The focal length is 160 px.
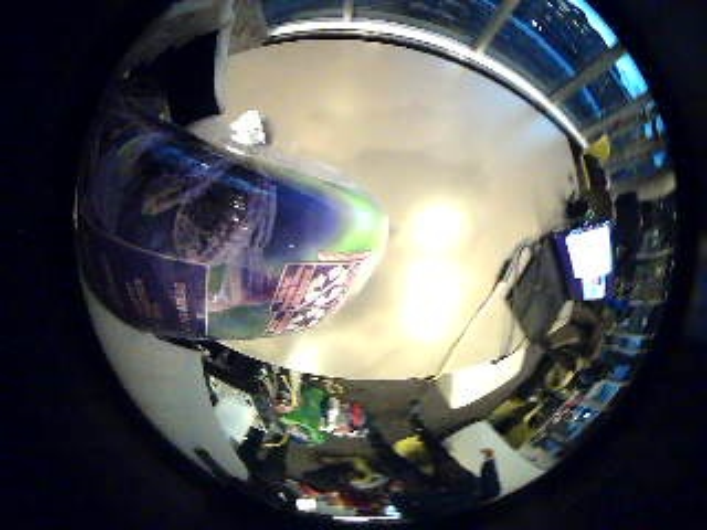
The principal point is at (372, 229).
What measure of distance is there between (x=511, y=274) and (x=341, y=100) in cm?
59.4

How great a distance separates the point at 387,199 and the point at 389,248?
0.305 ft

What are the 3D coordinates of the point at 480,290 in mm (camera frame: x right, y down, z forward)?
(238, 158, 322)

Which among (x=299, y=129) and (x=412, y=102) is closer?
(x=299, y=129)

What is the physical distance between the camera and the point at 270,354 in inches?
9.99

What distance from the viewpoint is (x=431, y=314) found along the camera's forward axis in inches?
11.95

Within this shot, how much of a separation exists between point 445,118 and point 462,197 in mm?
207

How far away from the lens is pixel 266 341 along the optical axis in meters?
0.257

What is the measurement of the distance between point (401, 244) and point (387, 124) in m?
0.258

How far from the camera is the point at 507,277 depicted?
32.1 cm

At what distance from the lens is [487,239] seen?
33.7 centimetres

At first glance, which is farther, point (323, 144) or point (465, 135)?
point (465, 135)

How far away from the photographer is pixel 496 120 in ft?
1.250

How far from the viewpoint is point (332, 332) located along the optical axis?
0.278 m

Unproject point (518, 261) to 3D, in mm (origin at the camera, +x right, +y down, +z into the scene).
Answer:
(370, 105, 340)

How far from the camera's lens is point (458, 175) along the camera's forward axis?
1.125ft

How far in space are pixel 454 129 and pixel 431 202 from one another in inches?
8.10

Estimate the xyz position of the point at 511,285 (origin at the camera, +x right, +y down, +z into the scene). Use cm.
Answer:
(35.3, 16.9, 33.7)

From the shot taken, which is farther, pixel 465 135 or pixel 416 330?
pixel 465 135

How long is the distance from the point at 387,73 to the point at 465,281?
55.0 cm

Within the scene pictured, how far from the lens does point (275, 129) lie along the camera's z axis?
0.998 ft
